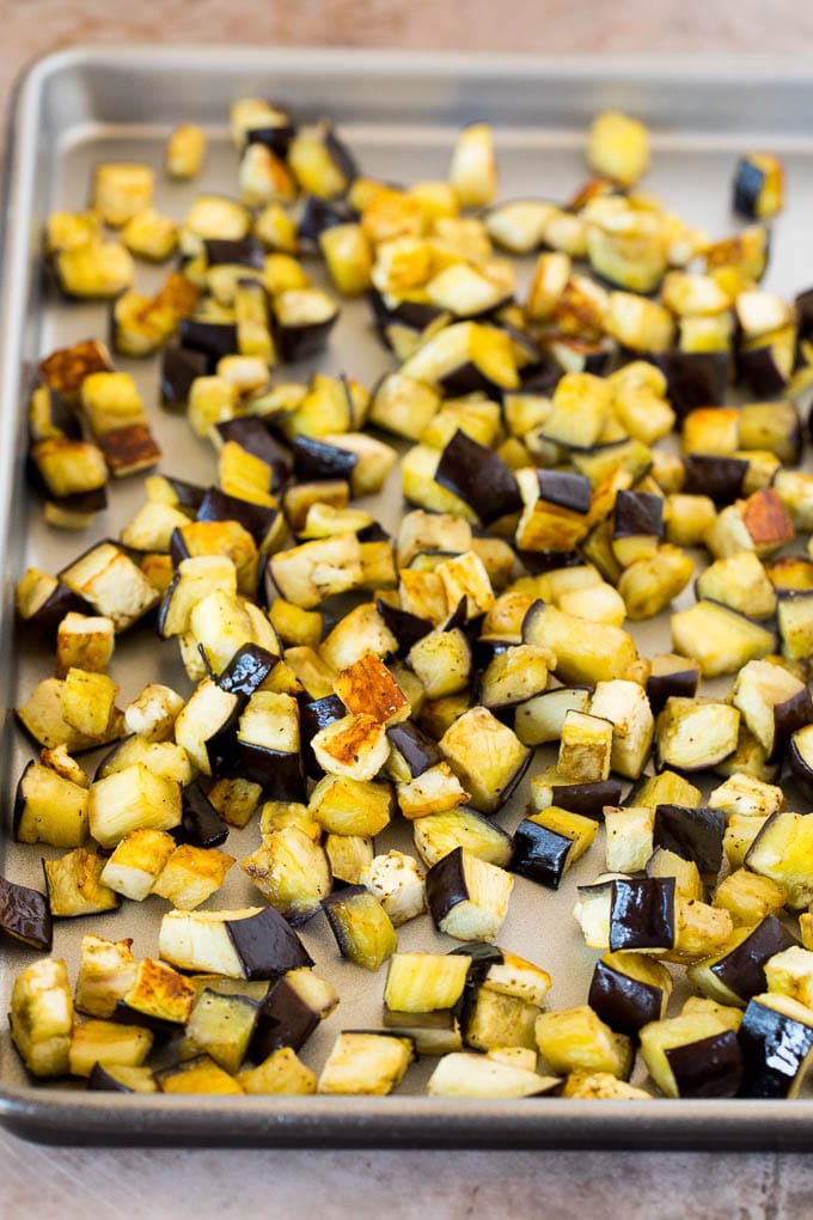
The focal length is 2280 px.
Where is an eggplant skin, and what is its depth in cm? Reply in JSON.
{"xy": [267, 944], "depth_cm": 51.6}
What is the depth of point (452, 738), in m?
0.556
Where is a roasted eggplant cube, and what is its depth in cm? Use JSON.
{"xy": [232, 941], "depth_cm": 51.2}
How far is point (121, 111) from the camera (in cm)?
75.6
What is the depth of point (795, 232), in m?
0.734
